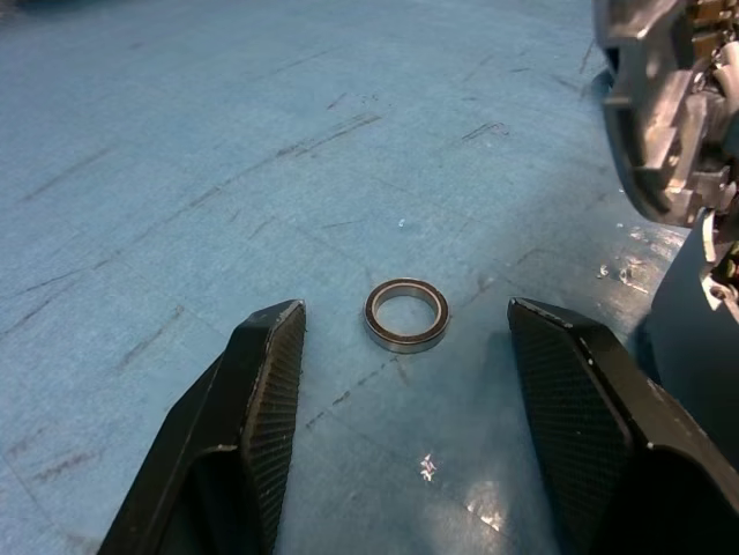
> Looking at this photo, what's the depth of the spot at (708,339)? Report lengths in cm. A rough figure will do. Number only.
7
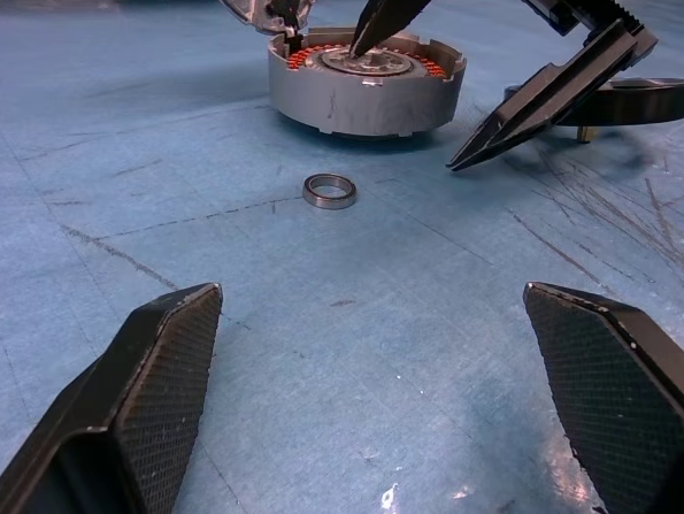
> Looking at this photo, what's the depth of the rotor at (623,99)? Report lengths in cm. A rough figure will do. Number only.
20
